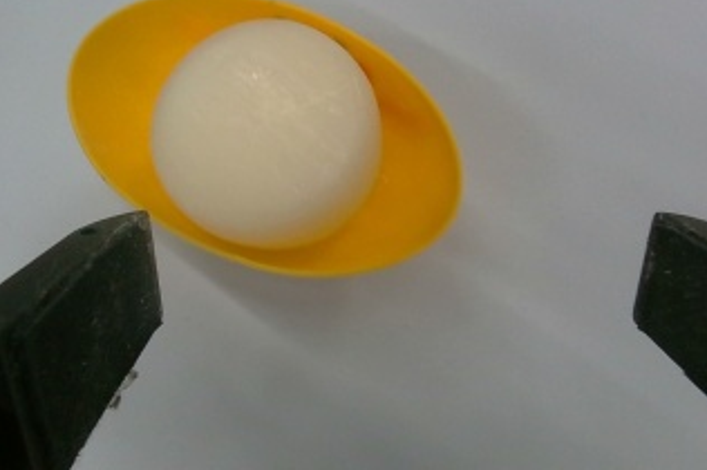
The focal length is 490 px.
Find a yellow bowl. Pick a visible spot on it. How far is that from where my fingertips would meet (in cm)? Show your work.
Where the fingertips would meet: at (395, 229), depth ≈ 11.2 cm
Yellow bowl: at (128, 54), depth ≈ 16.2 cm
Ahead = object depth - fingertip depth = 16.2 - 11.2 = 5.0 cm
Right of the fingertips ≈ -8.5 cm
Down from the fingertips ≈ -5.5 cm
Straight-line distance = √(ahead² + right² + down²) = √(5.0² + (-8.5)² + (-5.5)²) = 11.3 cm
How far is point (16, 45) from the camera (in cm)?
23.1
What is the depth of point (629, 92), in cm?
17.7
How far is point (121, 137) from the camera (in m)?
0.16
